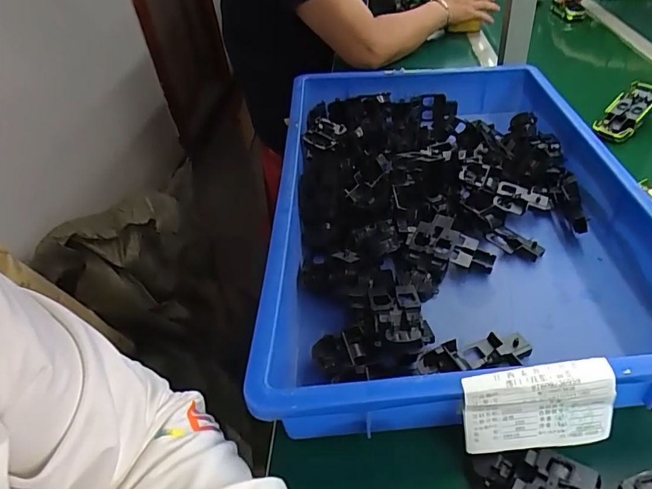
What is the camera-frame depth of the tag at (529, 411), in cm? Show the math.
Edge pixels: (462, 412), (616, 396)
Real span across the view ≈ 10.5 cm
Apparent span = √((616 - 462)² + (412 - 396)²) = 155 px
Focal length ≈ 470 px
Distance from the camera = focal length × real span / apparent span = 470 × 10.5 / 155 = 31.8 cm
